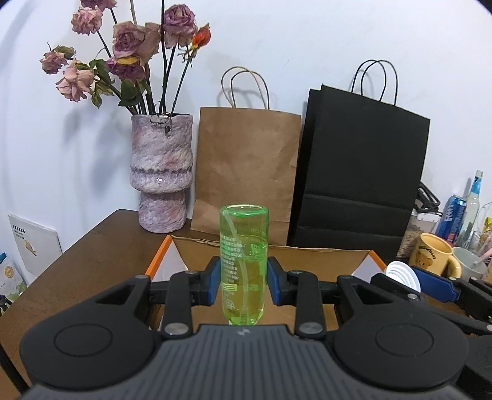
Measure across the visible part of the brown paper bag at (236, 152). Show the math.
True span ≈ 20.6 cm
Opposite edges: (197, 148), (296, 160)
Span in pixels = √((296 − 197)² + (160 − 148)²) = 100 px
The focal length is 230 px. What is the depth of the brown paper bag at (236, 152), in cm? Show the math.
Depth = focal length × true span ÷ span in pixels = 230 × 20.6 ÷ 100 = 47.4 cm
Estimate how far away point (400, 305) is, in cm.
6.2
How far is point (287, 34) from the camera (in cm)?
39.5
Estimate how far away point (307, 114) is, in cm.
42.3
